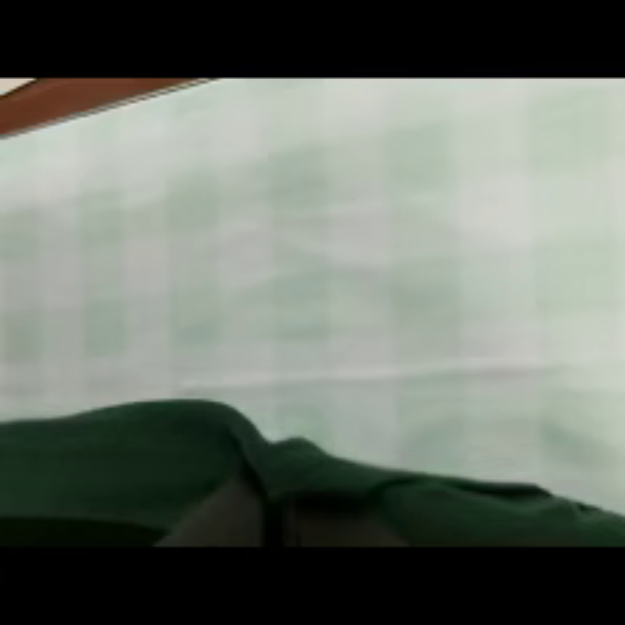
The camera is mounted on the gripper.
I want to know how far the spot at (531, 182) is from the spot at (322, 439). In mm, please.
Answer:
190 millimetres
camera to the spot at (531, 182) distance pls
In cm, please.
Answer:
34.7 centimetres
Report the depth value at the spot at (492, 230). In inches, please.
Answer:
14.0 inches
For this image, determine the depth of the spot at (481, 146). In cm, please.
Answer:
35.7 centimetres
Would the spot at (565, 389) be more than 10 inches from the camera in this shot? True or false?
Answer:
true
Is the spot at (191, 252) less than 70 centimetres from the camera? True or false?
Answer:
true
